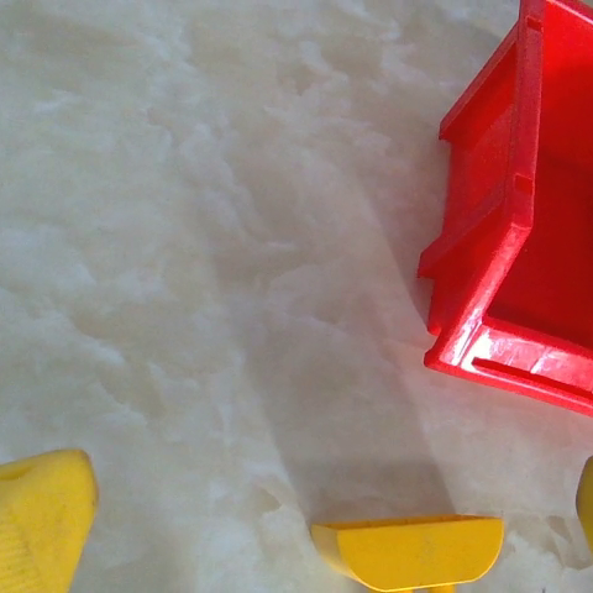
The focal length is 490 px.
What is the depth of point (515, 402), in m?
0.23
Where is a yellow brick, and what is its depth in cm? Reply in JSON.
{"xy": [405, 549], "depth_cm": 16.0}
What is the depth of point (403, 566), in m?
0.16
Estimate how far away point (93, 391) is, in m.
0.18
